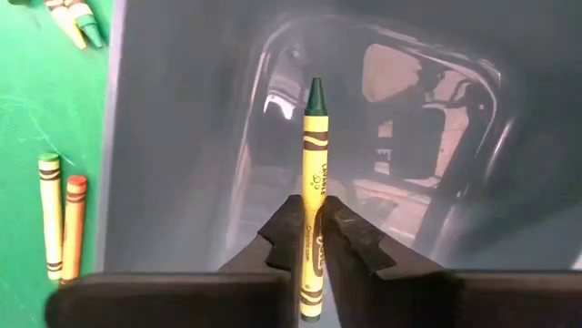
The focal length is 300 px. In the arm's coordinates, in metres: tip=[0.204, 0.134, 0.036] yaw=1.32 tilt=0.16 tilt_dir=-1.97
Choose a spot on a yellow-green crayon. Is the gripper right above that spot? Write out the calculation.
Yellow-green crayon: pixel (316, 123)
Spot straight below the gripper: (322, 173)
Error right in the image ~ -0.001 m
Error up in the image ~ 0.034 m
Image right, in the arm's axes = (cos(yaw), sin(yaw)) = (cos(1.32), sin(1.32)) = (0.248, 0.969)
Image up, in the arm's axes = (-sin(yaw), cos(yaw)) = (-0.969, 0.248)
Move = error right * image right + error up * image up = -0.001 * (0.248, 0.969) + 0.034 * (-0.969, 0.248) = (-0.033, 0.007) m
Goal = tip + move = (0.204, 0.134) + (-0.033, 0.007) = (0.171, 0.141) m
Length of the move = sqrt((-0.033)**2 + 0.007**2) = 0.034 m
Lined up (within 0.02 m)? 0.034 >= 0.02, so no
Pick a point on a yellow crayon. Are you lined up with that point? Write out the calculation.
Yellow crayon: pixel (49, 165)
Spot straight below the gripper: (322, 173)
Error right in the image ~ -0.150 m
Error up in the image ~ -0.002 m
Image right, in the arm's axes = (cos(yaw), sin(yaw)) = (cos(1.32), sin(1.32)) = (0.248, 0.969)
Image up, in the arm's axes = (-sin(yaw), cos(yaw)) = (-0.969, 0.248)
Move = error right * image right + error up * image up = -0.150 * (0.248, 0.969) + (-0.002) * (-0.969, 0.248) = (-0.035, -0.146) m
Goal = tip + move = (0.204, 0.134) + (-0.035, -0.146) = (0.169, -0.012) m
Length of the move = sqrt((-0.035)**2 + (-0.146)**2) = 0.150 m
Lined up (within 0.02 m)? 0.150 >= 0.02, so no
